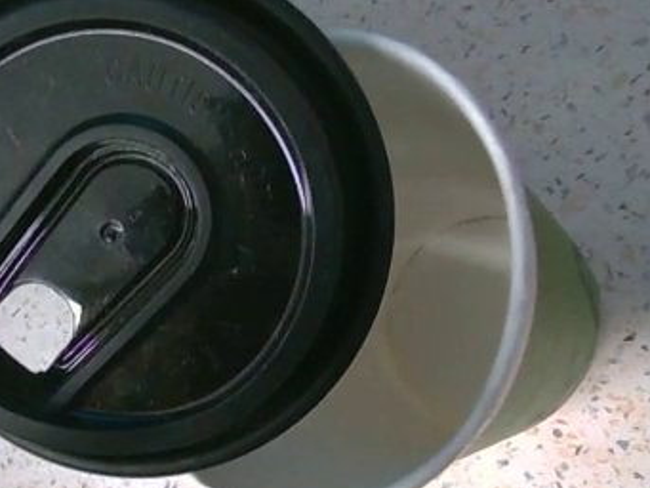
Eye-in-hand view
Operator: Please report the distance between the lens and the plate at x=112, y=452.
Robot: No plate in view.
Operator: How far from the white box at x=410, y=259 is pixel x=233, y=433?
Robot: White box not visible.
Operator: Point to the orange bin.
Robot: Not in view.
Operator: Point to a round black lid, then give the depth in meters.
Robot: x=122, y=208, 0.112 m
